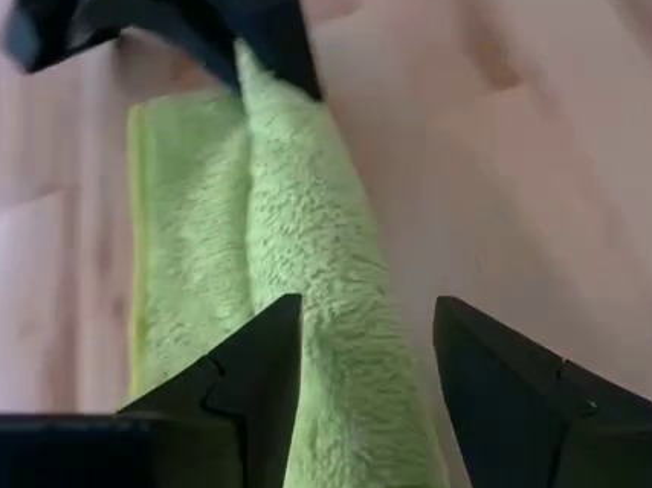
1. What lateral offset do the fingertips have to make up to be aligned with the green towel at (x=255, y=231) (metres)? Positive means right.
-0.033
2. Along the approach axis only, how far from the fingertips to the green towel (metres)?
0.043
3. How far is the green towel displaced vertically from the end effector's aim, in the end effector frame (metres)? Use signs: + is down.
-0.006
